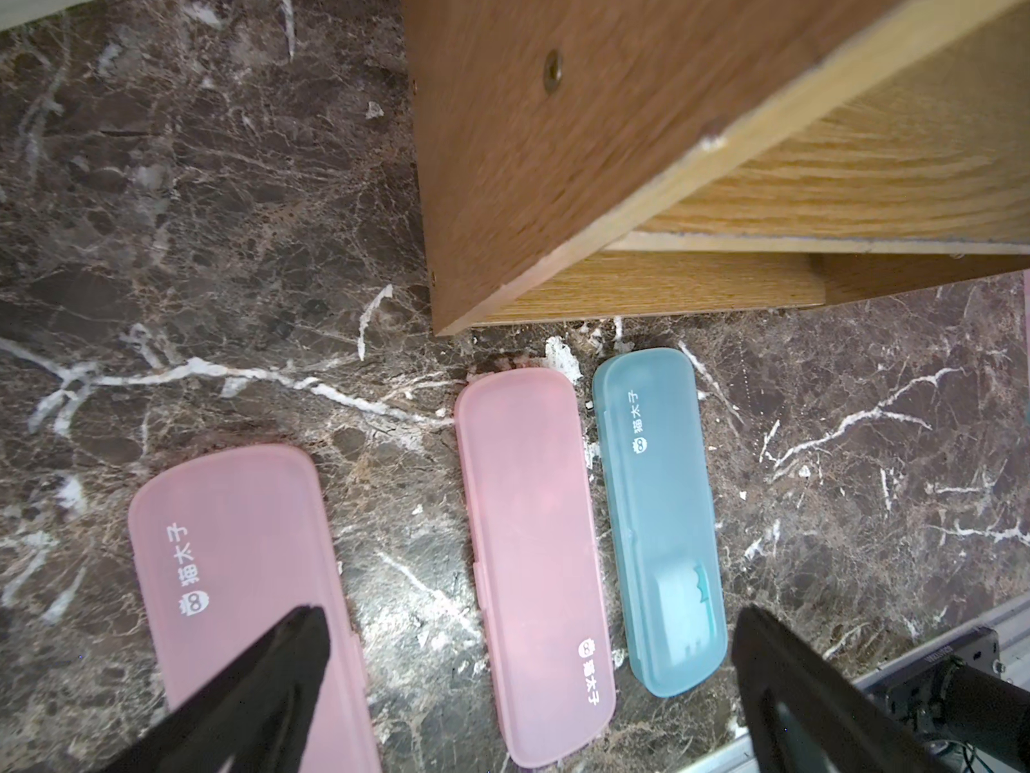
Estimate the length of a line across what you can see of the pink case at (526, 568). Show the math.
True size ≈ 7.7 cm
Opposite edges: (474, 575), (597, 559)
Size in pixels = sqrt((597 - 474)^2 + (575 - 559)^2) = 124 px
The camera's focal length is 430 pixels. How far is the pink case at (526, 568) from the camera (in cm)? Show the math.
Distance from the camera = focal length * true size / size in pixels = 430 * 7.7 / 124 = 26.7 cm
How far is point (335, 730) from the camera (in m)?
0.211
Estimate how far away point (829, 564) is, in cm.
37.3
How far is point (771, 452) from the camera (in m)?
0.349
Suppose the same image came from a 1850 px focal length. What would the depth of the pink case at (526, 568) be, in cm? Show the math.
Distance from the camera = focal length * true size / size in pixels = 1850 * 7.7 / 124 = 114.9 cm
